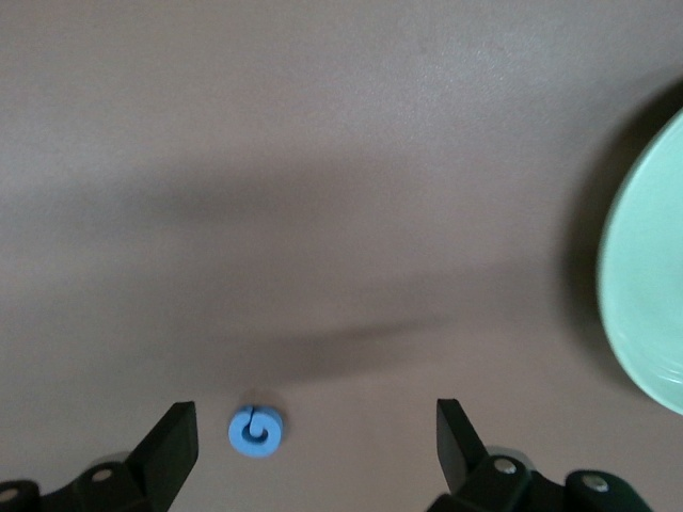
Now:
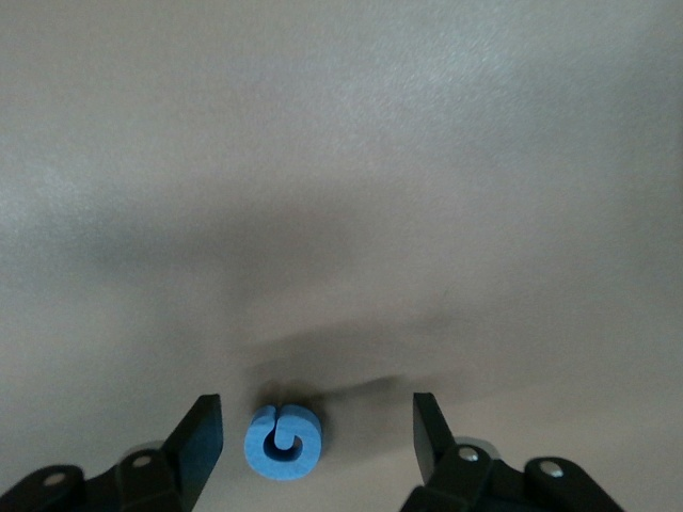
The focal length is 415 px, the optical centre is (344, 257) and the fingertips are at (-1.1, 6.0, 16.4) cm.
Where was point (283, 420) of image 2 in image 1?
[257, 417]
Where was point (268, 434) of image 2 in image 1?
[245, 425]
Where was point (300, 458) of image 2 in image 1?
[267, 442]
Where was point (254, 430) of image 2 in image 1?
[236, 421]
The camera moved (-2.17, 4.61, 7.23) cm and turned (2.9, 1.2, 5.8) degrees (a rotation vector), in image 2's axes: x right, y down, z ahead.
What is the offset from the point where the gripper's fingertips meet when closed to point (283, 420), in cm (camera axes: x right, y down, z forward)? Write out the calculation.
In image 1: (257, 417)
Lens distortion: small
Without the rotation = (257, 417) rotated by (-2.9, -1.2, -5.8) degrees = (264, 451)
Parallax in y = 451 − 420 = 31 px
Pixels from centre = 451 − 257 = 194 px
Depth = (focal length × move down − pixels from centre × move ahead) / parallax = (415 × 4.61 − 194 × 7.23) / 31 = (1913.15 − 1402.62) / 31 = 510.53 / 31 = 16.5 cm
Right of the camera = (x − centre x) × depth / focal length = (283 − 344) × 16.5 / 415 = -2.4 cm
Down from the camera = (y − centre y) × depth / focal length = (420 − 257) × 16.5 / 415 = 6.5 cm
From the fingertips = (right, down, depth) − fingertips = (-2.4, 6.5, 16.5) − (-1.1, 6.0, 16.4) = (-1.3, 0.5, 0.1) cm
Would the fingertips close on that exact spot? yes
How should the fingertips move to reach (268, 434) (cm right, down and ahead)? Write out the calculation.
In image 1: (245, 425)
Lens distortion: small
Without the rotation = (245, 425) rotated by (-2.9, -1.2, -5.8) degrees = (252, 461)
Parallax in y = 461 − 434 = 27 px
Pixels from centre = 461 − 257 = 204 px
Depth = (focal length × move down − pixels from centre × move ahead) / parallax = (415 × 4.61 − 204 × 7.23) / 27 = (1913.15 − 1474.92) / 27 = 438.23 / 27 = 16.2 cm
Right of the camera = (x − centre x) × depth / focal length = (268 − 344) × 16.2 / 415 = -3.0 cm
Down from the camera = (y − centre y) × depth / focal length = (434 − 257) × 16.2 / 415 = 6.9 cm
From the fingertips = (right, down, depth) − fingertips = (-3.0, 6.9, 16.2) − (-1.1, 6.0, 16.4) = (-1.9, 0.9, -0.2) cm
Would the fingertips close on that exact spot? yes
